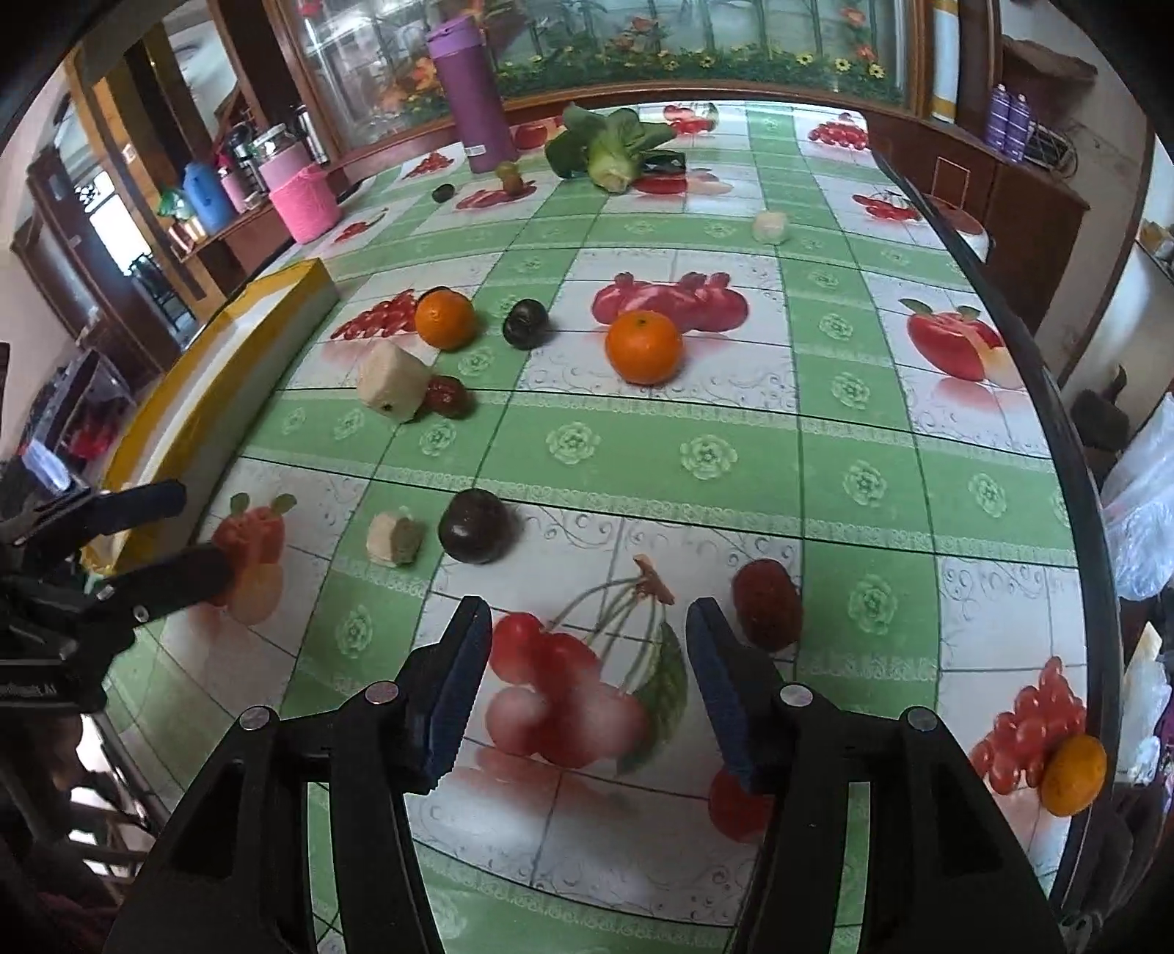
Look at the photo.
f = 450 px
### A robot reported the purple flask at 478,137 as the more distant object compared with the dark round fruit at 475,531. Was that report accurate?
Yes.

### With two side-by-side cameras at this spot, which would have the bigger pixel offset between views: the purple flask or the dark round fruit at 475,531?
The dark round fruit.

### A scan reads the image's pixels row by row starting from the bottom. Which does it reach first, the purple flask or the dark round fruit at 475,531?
The dark round fruit.

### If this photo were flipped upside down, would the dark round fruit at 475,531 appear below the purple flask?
No.

